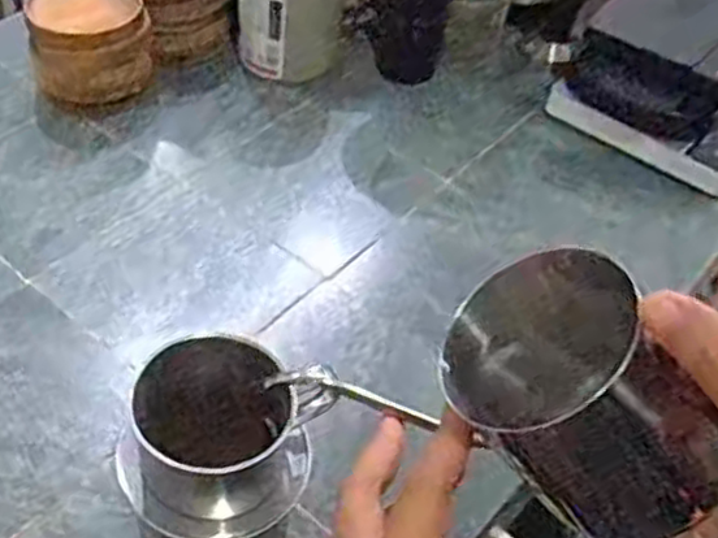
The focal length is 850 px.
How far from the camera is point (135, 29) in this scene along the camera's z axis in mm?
683

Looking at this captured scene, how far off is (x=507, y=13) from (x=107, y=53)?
1.198 feet

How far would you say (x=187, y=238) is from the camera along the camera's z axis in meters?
0.613

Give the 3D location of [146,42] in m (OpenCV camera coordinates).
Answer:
(-0.178, -0.187, 0.696)

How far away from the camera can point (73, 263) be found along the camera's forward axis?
585mm

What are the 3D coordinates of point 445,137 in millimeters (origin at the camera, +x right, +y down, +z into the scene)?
(67, -108, 731)

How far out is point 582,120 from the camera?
738 millimetres

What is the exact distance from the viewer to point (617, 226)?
683 millimetres

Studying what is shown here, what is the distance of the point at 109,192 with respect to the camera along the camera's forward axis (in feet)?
2.093

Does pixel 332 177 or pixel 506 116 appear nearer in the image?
pixel 332 177

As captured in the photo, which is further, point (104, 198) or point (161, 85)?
point (161, 85)

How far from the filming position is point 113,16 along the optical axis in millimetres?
680

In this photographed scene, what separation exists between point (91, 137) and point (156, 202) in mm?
102

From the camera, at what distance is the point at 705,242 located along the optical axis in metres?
0.673

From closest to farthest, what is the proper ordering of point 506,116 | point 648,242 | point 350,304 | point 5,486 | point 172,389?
point 172,389
point 5,486
point 350,304
point 648,242
point 506,116

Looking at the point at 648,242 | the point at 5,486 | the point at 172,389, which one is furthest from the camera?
the point at 648,242

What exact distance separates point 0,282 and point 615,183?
0.478 m

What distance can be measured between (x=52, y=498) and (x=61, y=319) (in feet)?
0.446

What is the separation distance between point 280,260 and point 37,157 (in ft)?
0.733

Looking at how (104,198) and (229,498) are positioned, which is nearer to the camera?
(229,498)

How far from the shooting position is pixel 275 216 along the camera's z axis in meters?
0.641

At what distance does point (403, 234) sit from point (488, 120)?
158mm

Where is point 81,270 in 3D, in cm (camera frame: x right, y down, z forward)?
(-19.9, 0.1, 58.1)
